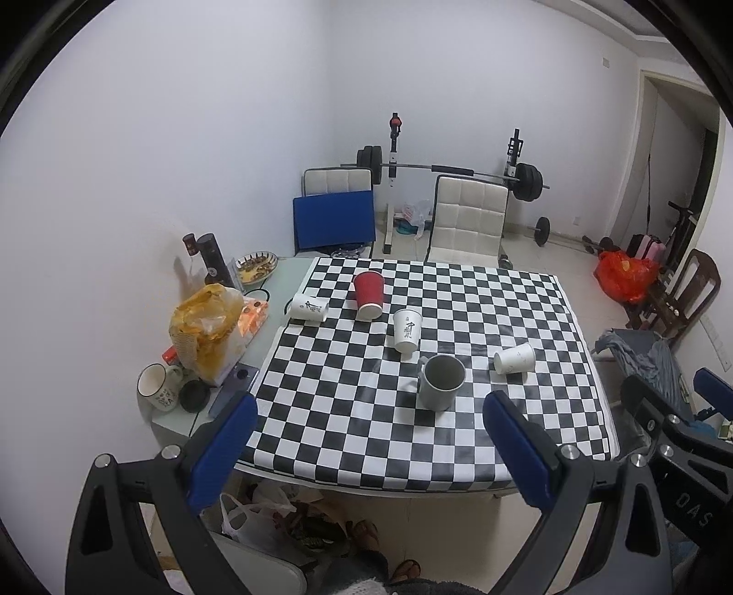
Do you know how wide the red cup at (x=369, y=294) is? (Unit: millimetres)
78 mm
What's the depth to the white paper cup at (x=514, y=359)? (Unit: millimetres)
595 mm
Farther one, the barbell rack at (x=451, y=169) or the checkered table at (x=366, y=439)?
the barbell rack
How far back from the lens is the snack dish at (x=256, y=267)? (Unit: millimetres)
942 mm
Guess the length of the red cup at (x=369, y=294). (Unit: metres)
0.139 m
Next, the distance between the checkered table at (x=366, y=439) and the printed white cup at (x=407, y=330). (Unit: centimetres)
27.1 cm
